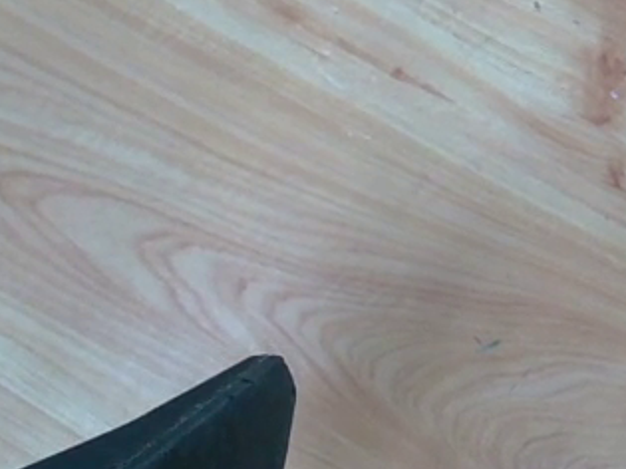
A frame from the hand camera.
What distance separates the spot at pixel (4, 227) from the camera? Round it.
approximately 27 centimeters

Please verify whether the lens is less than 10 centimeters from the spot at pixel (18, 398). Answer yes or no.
no

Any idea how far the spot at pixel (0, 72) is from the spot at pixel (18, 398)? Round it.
approximately 9 centimeters

